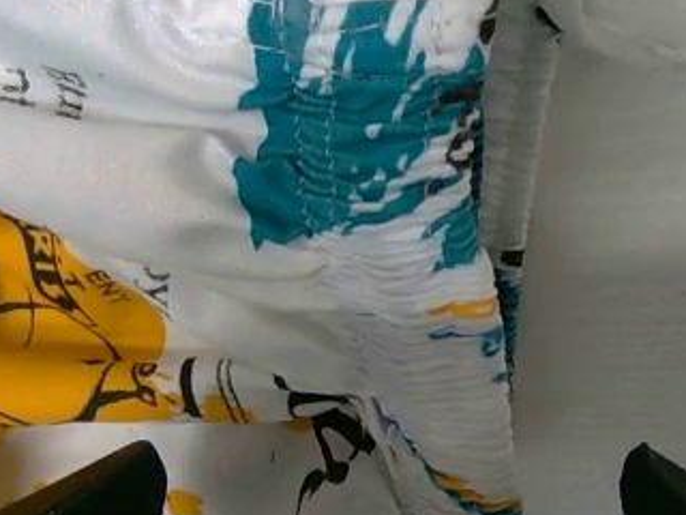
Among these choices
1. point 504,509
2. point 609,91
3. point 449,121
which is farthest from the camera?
point 609,91

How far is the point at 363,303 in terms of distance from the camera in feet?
0.378

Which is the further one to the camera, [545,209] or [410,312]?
[545,209]

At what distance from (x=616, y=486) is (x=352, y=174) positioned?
110 millimetres

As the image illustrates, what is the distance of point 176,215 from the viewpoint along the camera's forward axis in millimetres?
122

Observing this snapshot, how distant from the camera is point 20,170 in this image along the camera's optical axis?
13.0cm

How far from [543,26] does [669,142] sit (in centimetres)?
3.0

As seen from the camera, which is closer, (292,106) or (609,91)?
(292,106)

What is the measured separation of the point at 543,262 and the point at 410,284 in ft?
0.192

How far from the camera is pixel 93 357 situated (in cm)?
16.3

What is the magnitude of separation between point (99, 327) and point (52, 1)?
0.207 feet

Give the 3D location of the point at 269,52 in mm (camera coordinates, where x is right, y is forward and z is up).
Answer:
(-9, 106, 24)

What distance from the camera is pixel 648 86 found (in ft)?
0.462

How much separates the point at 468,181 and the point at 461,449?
41mm

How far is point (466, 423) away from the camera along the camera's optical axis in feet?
0.387

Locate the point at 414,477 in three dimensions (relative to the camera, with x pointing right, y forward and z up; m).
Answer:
(0.011, 0.127, -0.034)

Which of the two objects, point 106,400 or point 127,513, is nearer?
point 127,513

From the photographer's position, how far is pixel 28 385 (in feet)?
0.534

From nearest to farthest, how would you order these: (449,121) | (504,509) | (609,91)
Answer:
(449,121)
(504,509)
(609,91)

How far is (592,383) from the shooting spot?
16.8 centimetres

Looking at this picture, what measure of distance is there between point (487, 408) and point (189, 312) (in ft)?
0.181

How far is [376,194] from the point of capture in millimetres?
106

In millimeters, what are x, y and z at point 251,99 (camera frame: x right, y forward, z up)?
(-11, 110, 19)
